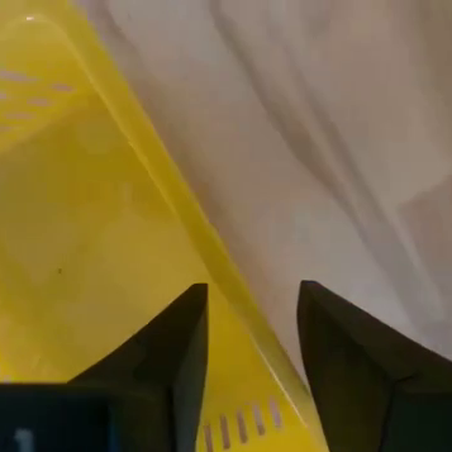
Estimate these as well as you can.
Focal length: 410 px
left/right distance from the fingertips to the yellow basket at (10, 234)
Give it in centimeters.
Left 7.7 centimetres

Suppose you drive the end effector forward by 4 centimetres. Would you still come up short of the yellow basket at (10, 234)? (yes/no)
No

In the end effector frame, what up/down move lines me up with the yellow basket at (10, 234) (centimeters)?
Up 0.8 centimetres

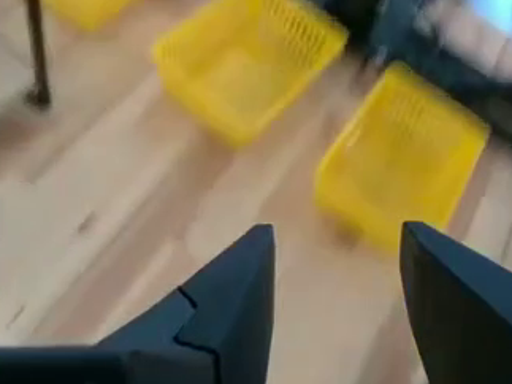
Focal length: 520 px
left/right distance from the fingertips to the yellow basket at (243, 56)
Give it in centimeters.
Left 5.7 centimetres

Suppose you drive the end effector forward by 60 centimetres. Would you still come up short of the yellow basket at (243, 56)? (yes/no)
No

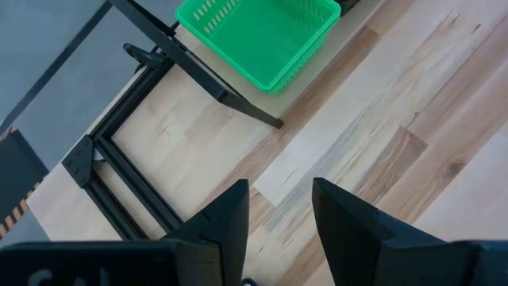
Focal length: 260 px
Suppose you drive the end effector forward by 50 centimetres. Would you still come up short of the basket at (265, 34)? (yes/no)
No

